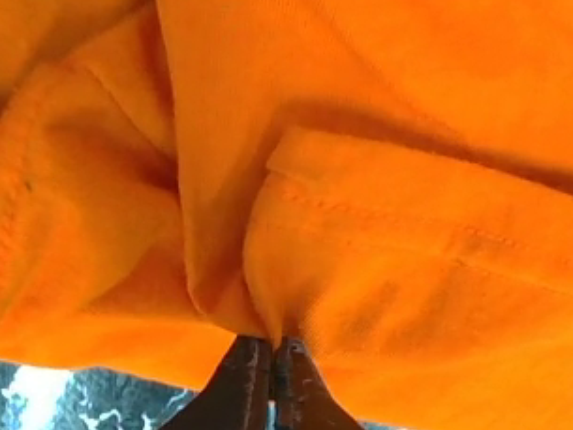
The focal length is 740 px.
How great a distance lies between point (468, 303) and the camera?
157mm

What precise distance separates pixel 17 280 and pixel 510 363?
0.448 feet

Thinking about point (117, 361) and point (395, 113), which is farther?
point (117, 361)

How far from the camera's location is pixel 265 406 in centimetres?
10.3

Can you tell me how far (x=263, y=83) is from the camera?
126mm

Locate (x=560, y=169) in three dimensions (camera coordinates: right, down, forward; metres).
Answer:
(0.058, -0.009, 0.156)

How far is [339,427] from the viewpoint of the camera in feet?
0.31

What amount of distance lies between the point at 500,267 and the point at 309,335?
4.3 centimetres

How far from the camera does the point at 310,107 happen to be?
5.17 inches

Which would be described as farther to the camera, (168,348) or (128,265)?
(168,348)

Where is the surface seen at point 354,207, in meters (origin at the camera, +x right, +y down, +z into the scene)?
(0.013, -0.001, 0.138)

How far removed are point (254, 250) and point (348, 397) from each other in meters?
0.07

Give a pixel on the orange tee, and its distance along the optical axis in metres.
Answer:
(433, 85), 0.135 metres

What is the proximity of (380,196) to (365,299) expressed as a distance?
0.02 metres

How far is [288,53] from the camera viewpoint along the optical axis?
12.4cm

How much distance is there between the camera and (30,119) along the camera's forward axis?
11.5cm

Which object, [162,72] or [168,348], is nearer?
[162,72]

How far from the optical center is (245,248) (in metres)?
0.14
